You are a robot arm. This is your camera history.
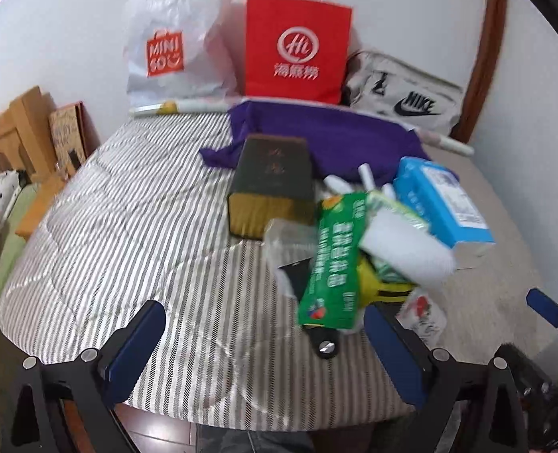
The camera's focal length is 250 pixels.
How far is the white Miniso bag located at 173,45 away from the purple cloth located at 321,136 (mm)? about 350 millimeters
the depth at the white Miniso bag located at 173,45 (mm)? about 352 millimeters
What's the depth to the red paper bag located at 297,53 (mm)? about 436 millimeters
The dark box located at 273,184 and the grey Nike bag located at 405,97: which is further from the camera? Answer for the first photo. the grey Nike bag
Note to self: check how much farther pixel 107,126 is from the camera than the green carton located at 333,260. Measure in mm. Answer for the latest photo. about 408 millimeters
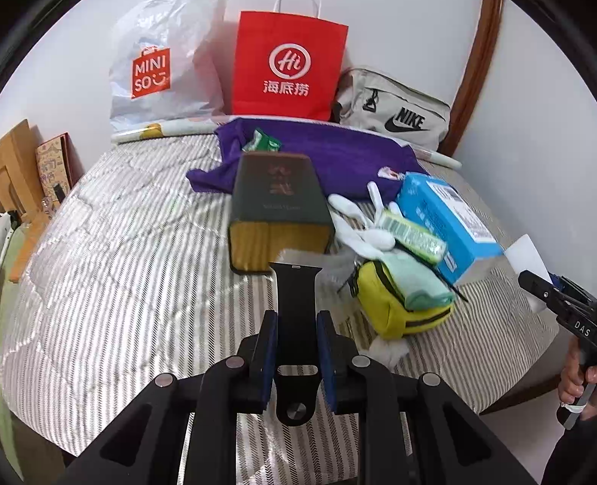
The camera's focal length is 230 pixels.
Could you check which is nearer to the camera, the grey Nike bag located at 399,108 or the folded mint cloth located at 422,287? the folded mint cloth
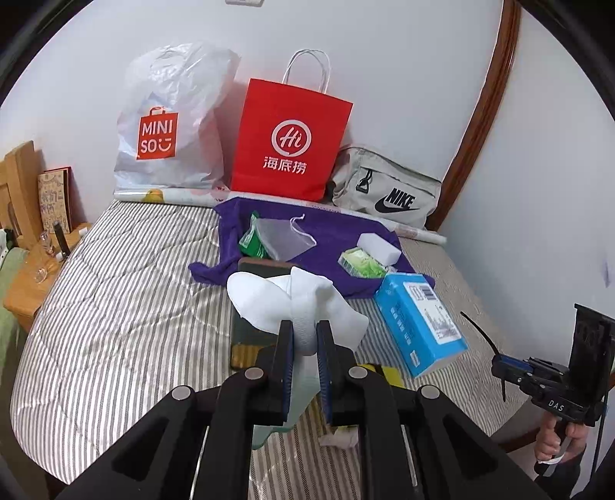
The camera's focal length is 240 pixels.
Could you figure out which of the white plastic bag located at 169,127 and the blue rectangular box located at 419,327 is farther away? the white plastic bag
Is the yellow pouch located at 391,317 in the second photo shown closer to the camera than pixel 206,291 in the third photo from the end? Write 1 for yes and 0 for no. 1
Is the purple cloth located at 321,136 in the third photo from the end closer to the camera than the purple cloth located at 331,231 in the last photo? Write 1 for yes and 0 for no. 1
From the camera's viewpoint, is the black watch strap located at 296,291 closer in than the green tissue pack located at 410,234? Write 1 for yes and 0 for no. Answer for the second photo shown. 1
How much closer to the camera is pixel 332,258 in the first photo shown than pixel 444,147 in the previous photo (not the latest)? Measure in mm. 478 millimeters
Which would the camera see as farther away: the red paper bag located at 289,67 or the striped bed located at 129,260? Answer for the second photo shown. the red paper bag
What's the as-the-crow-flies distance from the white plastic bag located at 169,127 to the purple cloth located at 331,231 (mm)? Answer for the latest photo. about 392 millimeters
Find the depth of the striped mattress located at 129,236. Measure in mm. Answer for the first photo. about 238 millimeters
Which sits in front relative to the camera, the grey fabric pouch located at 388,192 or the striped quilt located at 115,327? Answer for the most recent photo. the striped quilt
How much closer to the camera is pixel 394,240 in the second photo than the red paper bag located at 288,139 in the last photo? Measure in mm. 250 millimeters
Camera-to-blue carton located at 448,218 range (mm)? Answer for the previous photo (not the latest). about 228 millimeters
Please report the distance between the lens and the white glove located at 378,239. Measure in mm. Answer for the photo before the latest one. about 206 millimeters
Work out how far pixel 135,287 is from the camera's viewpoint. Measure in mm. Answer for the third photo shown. about 264 millimeters
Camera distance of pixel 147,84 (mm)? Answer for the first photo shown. about 407 millimeters
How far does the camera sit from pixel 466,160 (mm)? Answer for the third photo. about 621 millimeters
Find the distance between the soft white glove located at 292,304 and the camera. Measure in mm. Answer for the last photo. about 123 millimeters
